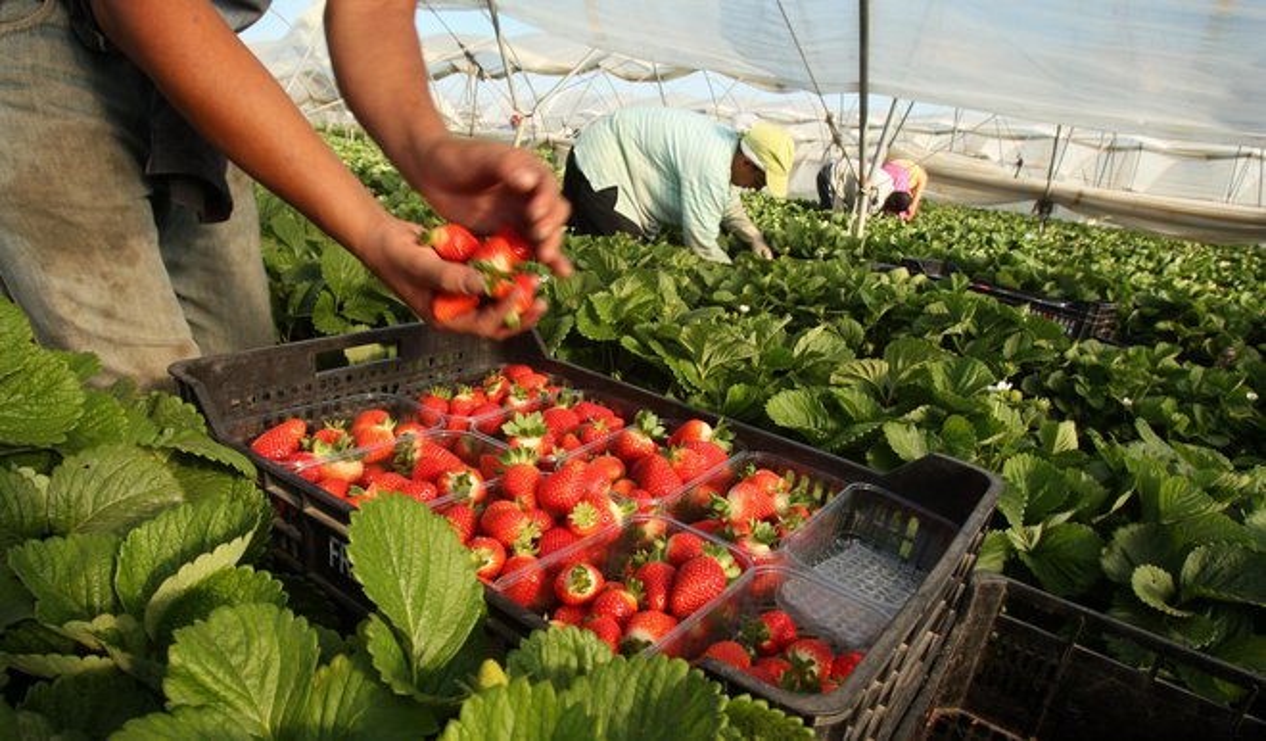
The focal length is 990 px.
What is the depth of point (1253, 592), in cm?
67.4
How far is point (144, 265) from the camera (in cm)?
79.5
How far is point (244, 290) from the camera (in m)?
0.985
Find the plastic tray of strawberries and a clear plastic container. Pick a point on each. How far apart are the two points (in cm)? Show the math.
Plastic tray of strawberries: at (624, 571), depth ≈ 67.7 cm
Clear plastic container: at (871, 544), depth ≈ 71.8 cm
Offset across the image ≈ 17.9 cm
Depth offset = 71.8 - 67.7 = 4.1 cm
Distance = √(offset across the image² + depth offset²) = √(17.9² + 4.1²) = 18.4 cm
